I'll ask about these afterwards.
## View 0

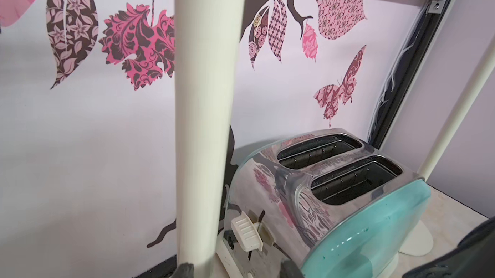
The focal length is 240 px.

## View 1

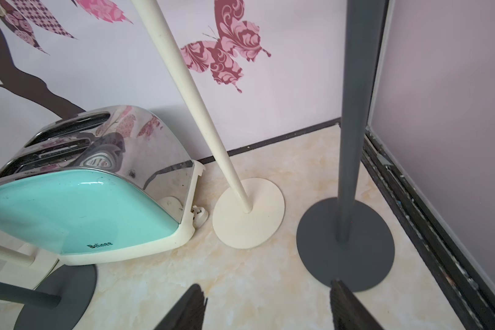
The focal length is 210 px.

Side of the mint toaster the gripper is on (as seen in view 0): left
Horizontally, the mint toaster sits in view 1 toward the left.
